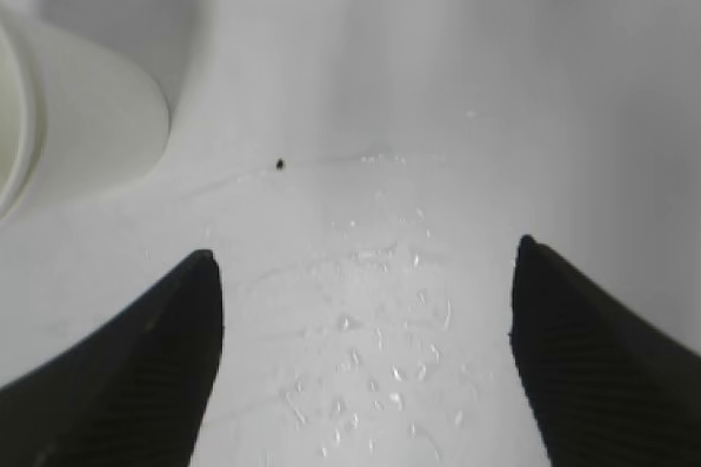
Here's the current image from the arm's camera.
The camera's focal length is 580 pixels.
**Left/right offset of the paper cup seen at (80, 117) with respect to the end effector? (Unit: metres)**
left by 0.075 m

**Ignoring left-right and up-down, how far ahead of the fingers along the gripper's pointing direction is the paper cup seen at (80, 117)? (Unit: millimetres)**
48 mm

